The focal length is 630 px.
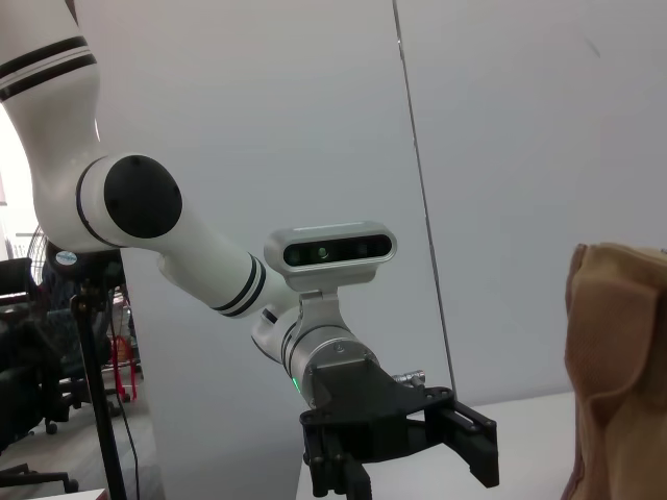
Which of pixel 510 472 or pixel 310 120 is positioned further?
pixel 310 120

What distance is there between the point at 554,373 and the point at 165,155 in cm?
57.3

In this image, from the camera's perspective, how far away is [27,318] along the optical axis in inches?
100.53

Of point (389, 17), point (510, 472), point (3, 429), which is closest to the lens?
point (510, 472)

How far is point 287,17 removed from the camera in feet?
2.628

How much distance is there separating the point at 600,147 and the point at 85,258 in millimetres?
1053

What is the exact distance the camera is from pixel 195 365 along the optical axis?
82.8 centimetres

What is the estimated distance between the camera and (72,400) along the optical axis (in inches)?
108.27

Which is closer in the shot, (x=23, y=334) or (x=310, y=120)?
(x=310, y=120)

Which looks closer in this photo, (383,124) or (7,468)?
(383,124)

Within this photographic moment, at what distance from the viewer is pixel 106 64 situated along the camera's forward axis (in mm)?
820

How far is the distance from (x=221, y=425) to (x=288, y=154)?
1.197 feet

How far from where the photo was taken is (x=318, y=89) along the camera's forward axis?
0.803 m

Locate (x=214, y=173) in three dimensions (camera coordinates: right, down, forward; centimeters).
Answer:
(-16.4, -10.2, 82.0)

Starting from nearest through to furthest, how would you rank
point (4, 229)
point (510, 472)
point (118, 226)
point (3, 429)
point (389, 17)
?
point (118, 226) < point (510, 472) < point (389, 17) < point (3, 429) < point (4, 229)

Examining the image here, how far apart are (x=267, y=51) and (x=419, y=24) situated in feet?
0.637

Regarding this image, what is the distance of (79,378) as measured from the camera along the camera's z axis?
107.82 inches

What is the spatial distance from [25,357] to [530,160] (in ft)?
7.812

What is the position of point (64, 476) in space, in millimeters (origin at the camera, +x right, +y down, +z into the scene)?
(-1038, 846, 2392)

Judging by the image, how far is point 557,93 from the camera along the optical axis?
0.793m

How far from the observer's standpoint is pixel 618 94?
2.594 feet

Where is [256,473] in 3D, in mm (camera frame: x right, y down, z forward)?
(-110, 291, 833)

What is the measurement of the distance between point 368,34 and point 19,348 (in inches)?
89.98
